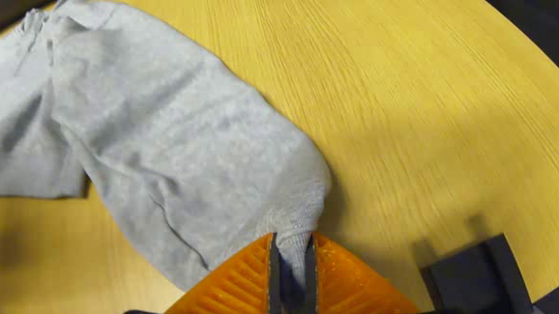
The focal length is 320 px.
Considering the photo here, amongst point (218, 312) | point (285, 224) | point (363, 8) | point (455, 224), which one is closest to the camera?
point (218, 312)

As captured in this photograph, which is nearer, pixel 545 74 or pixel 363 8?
pixel 545 74

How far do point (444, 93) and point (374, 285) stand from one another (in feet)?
0.66

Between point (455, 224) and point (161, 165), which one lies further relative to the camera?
point (161, 165)

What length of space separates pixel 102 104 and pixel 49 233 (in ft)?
0.51

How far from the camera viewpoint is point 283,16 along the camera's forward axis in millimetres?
323

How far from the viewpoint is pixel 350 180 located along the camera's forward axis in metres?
0.21

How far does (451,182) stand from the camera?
0.638ft

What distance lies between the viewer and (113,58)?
0.28m

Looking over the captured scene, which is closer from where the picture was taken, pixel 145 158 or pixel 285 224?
pixel 285 224

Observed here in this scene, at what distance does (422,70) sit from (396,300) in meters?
0.23

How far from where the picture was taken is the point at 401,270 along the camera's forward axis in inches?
6.87

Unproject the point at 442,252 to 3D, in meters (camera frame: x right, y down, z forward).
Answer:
(0.103, 0.075, 0.173)

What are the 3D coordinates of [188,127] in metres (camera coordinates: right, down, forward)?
(-0.071, -0.025, 0.233)

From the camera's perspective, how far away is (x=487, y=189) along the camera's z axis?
0.605 ft

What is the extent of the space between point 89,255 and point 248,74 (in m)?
0.24

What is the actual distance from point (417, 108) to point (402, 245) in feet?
0.40

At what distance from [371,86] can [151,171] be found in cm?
19.6

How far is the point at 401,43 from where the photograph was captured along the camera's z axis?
10.48 inches

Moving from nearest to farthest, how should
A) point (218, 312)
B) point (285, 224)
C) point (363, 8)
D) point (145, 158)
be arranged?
point (218, 312), point (285, 224), point (145, 158), point (363, 8)

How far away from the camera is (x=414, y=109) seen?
22.9 centimetres

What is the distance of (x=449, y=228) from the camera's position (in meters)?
0.18

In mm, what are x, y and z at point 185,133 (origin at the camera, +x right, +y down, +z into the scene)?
(-73, -19, 232)
